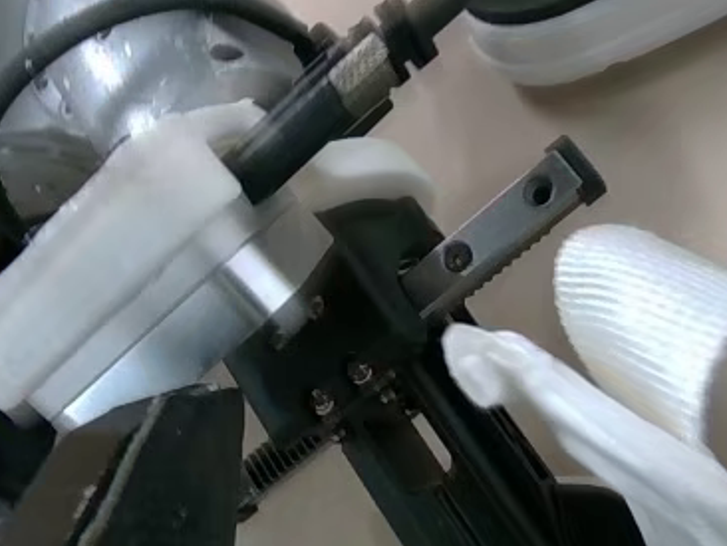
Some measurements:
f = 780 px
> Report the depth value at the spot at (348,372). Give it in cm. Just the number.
15.2
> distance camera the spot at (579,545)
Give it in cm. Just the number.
14.9
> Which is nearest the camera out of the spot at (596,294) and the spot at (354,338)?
spot at (596,294)
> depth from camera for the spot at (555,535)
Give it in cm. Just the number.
14.9
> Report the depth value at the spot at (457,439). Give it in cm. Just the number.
15.2
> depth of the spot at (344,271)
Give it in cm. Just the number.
15.1
